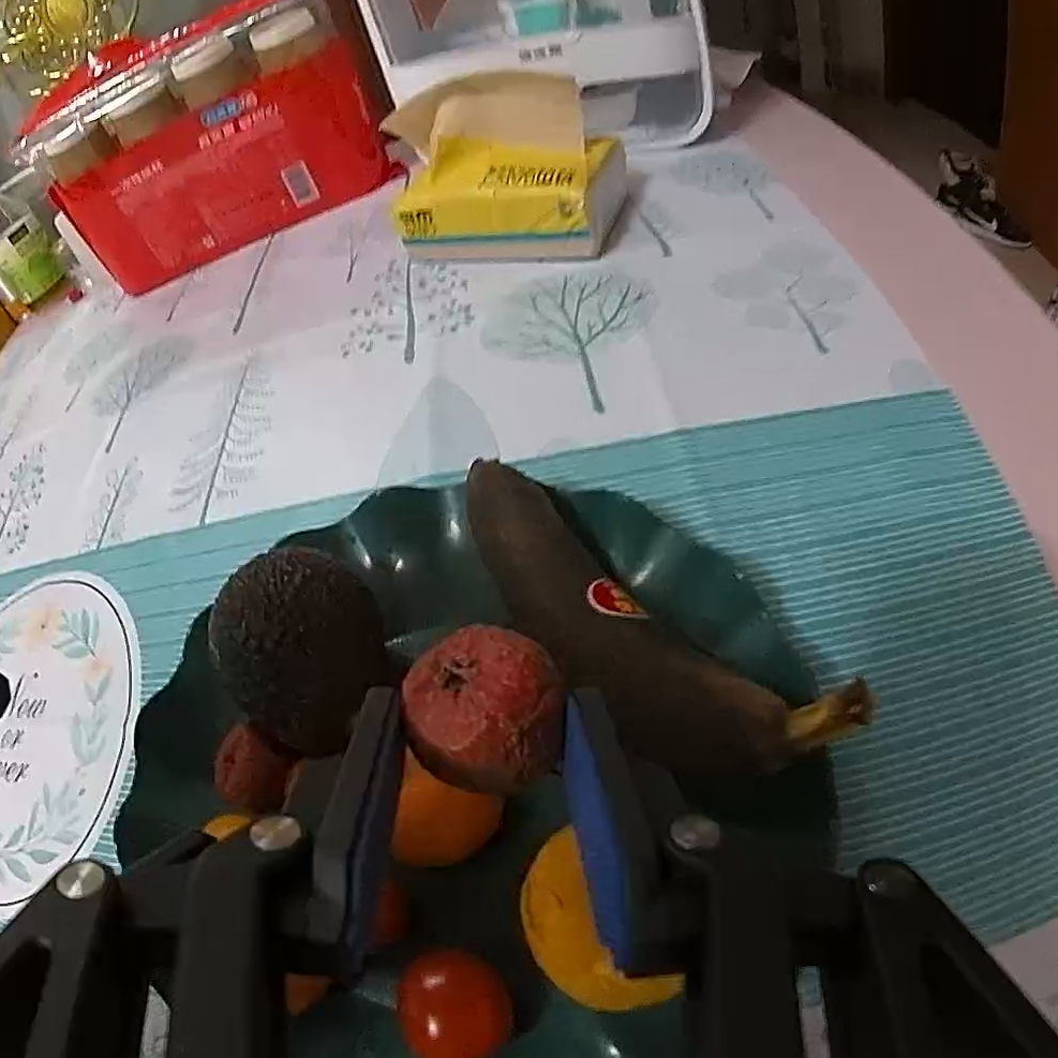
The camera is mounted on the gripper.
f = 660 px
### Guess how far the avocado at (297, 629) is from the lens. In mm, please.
193 mm

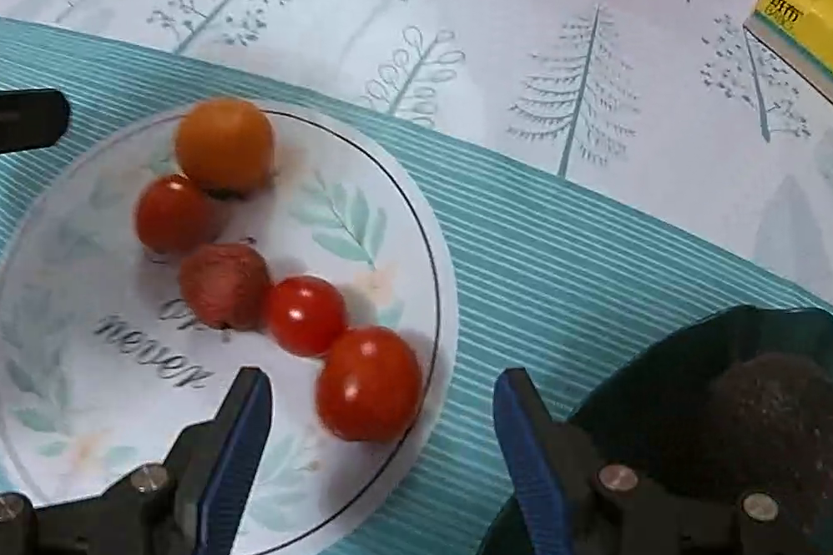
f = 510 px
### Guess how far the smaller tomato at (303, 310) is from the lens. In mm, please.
157 mm

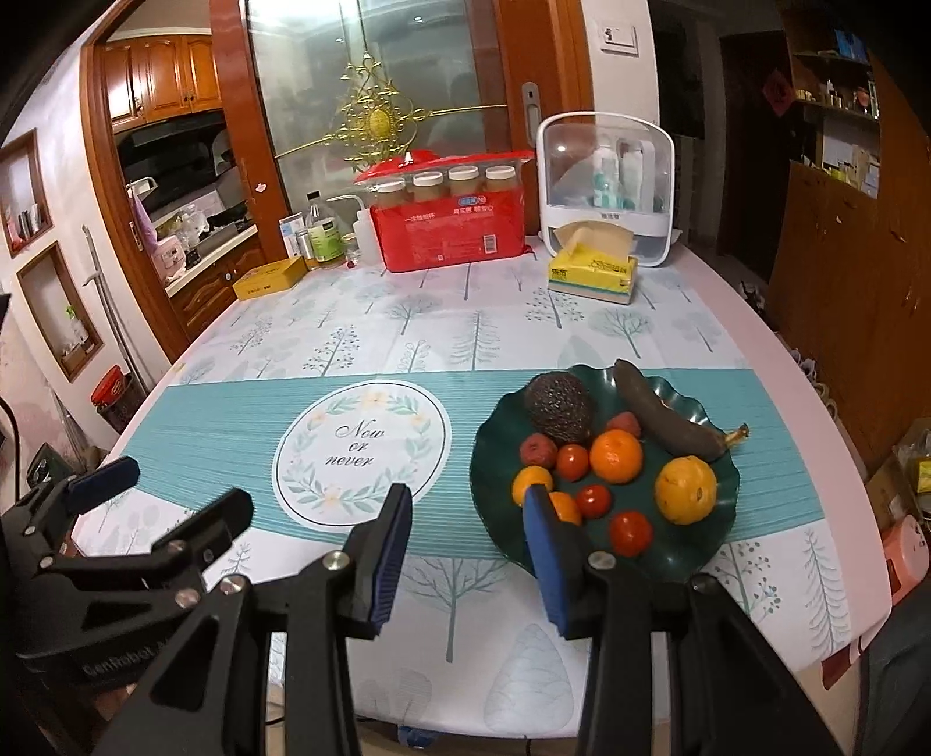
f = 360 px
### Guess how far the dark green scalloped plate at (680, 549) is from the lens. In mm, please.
219 mm

